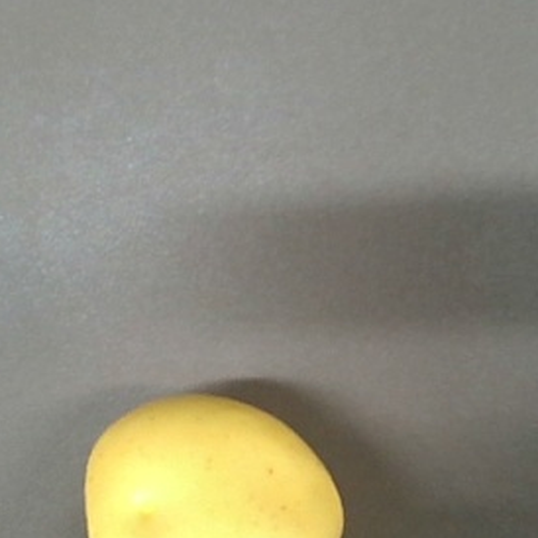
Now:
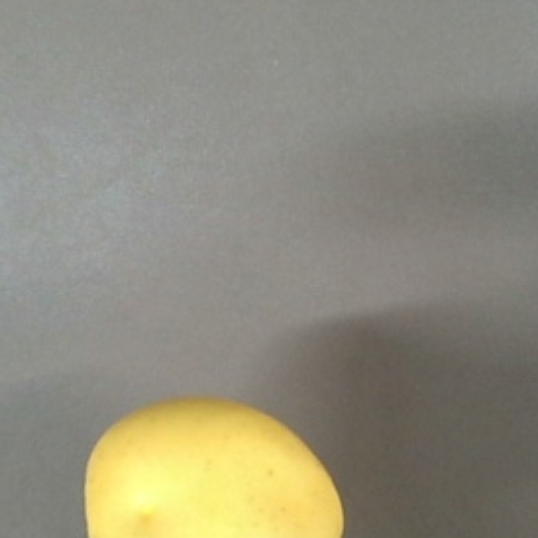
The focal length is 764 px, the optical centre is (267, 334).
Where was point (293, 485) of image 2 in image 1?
moved
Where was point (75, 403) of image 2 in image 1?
[395, 388]
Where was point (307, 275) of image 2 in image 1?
out of view
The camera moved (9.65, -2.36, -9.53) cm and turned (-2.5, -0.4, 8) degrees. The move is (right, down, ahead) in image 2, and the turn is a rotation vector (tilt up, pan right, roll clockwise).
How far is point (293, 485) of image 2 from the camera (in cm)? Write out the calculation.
Match in image 1: it moved, so can't triangulate
Depth ~ 14.6 cm
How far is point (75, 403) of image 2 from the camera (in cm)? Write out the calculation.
Match in image 1: (395, 388)
Lens distortion: small
With the camera's turn undone = (395, 388) rotated by (2.5, 0.4, -8) degrees = (404, 336)
Parallax in x = 404 - 75 = 329 px
Pixels from centre = 404 - 267 = 137 px
Depth = (focal length * move right - pixels from centre * move ahead) / parallax = (764 * 9.65 - 137 * (-9.53)) / 329 = (7372.6 - (-1305.61)) / 329 = 8678.21 / 329 = 26.4 cm
